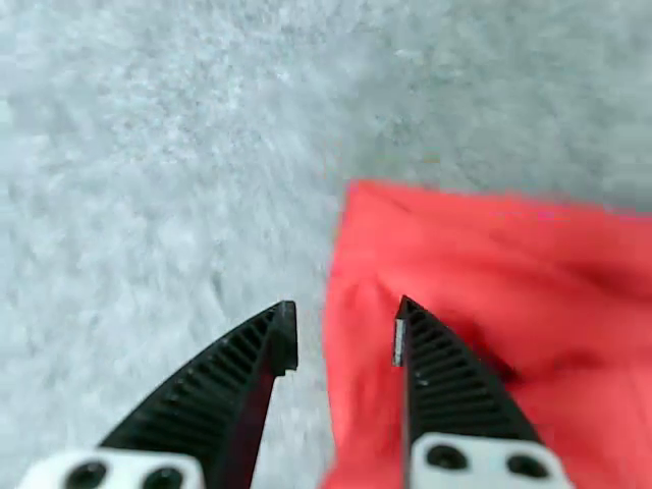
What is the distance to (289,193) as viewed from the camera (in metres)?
0.16

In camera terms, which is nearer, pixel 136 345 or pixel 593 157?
pixel 593 157

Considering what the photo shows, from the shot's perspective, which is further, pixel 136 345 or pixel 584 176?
pixel 136 345

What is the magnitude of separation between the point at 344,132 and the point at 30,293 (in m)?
0.13

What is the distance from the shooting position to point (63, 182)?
160 millimetres

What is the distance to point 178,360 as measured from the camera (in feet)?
0.59

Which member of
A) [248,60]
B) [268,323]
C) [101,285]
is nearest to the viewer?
[268,323]

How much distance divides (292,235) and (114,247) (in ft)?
0.21

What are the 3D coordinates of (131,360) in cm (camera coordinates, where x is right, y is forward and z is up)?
(-7.1, 18.1, -4.7)

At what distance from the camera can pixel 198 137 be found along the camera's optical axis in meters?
0.15

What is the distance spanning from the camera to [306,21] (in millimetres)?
144

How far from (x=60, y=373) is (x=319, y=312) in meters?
0.10

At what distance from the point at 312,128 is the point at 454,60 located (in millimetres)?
49

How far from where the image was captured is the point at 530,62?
0.480 feet

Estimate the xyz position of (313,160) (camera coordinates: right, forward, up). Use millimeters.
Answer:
(0, 157, 27)

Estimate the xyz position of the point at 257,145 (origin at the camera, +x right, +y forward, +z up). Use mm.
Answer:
(-19, 156, 32)

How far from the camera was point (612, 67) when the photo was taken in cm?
14.7

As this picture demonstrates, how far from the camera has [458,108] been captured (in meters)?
0.15

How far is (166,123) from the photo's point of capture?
6.05 inches

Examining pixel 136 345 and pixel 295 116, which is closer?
pixel 295 116

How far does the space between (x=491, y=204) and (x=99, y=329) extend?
0.15m

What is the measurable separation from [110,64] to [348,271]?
0.336ft

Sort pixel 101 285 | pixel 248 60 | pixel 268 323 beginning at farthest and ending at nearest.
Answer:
pixel 101 285
pixel 248 60
pixel 268 323
